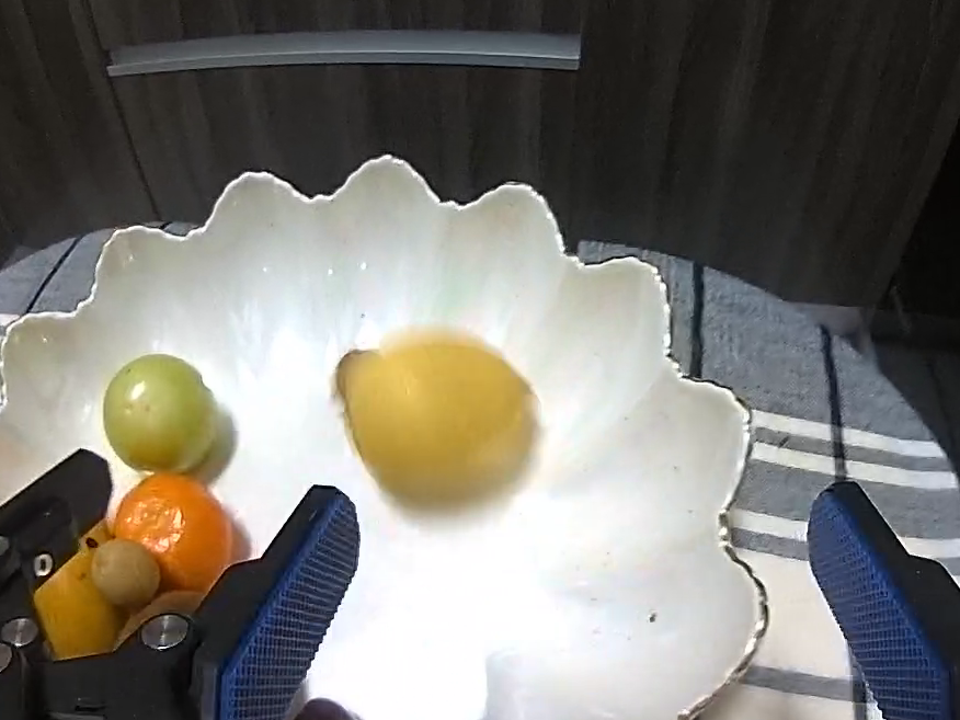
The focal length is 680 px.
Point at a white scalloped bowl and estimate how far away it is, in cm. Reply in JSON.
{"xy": [526, 653], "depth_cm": 20.3}
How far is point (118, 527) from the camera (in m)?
0.181
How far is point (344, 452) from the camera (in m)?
0.254
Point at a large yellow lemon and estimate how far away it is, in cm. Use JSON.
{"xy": [441, 421], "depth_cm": 21.6}
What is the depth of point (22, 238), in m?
0.867
